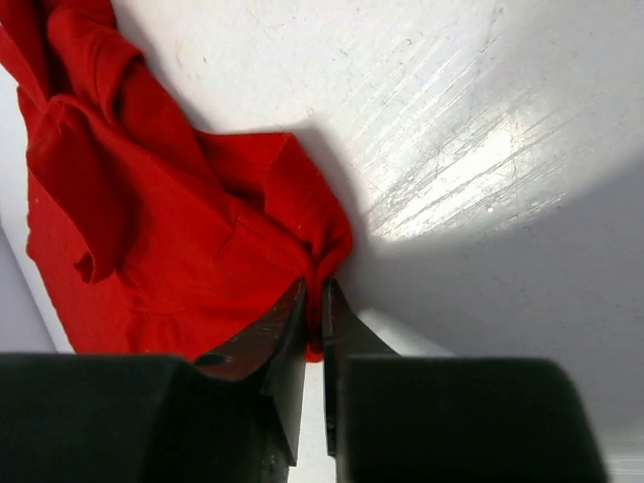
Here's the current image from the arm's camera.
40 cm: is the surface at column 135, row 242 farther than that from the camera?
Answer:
Nope
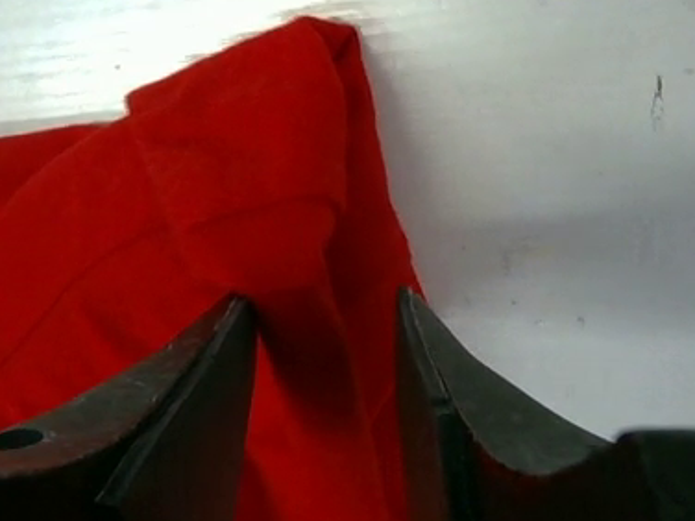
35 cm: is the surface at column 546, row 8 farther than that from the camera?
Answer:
Nope
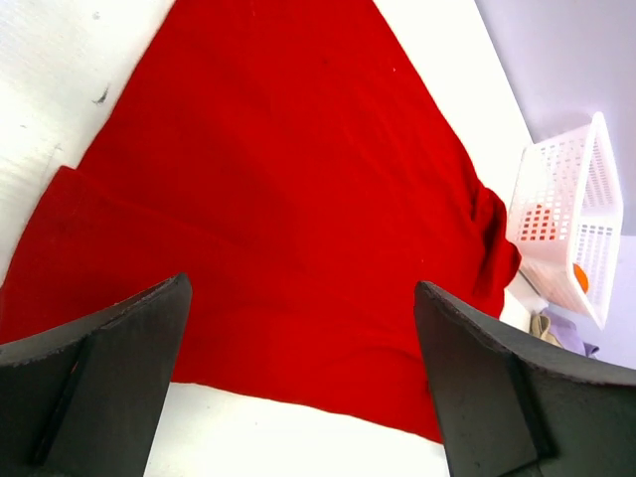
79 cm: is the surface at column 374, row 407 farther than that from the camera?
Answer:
Nope
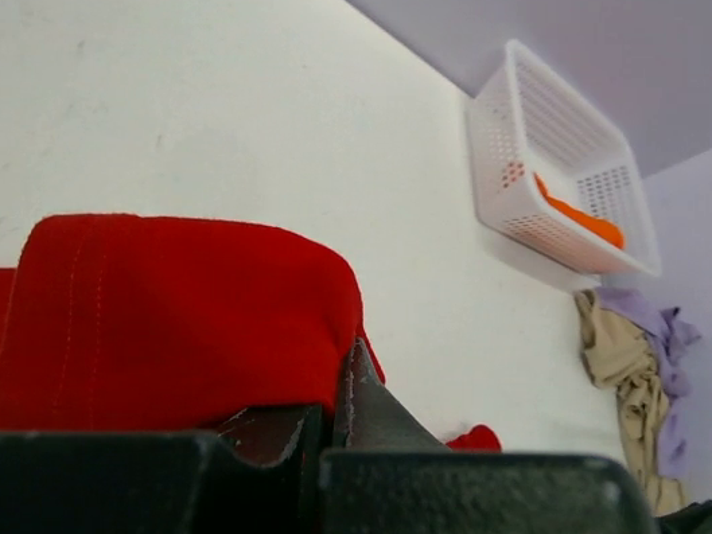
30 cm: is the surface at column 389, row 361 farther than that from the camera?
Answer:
Yep
